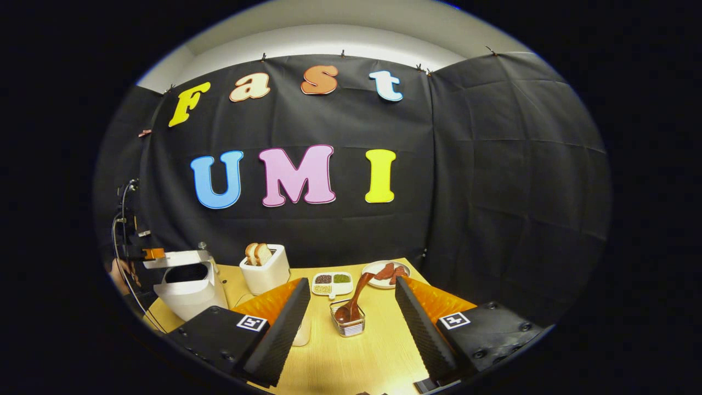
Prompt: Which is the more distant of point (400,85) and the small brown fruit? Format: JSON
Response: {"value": null}

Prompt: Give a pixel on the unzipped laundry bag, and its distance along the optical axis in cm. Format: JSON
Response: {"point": null, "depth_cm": null}

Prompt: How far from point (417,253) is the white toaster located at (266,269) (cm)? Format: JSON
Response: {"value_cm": 89.6}

